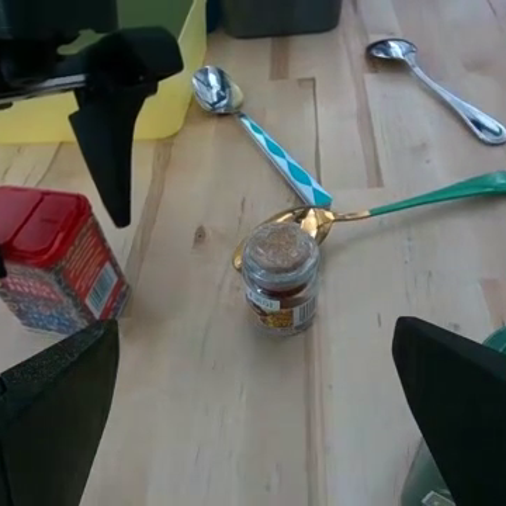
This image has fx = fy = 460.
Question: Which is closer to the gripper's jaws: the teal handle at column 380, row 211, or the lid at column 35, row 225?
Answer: the lid

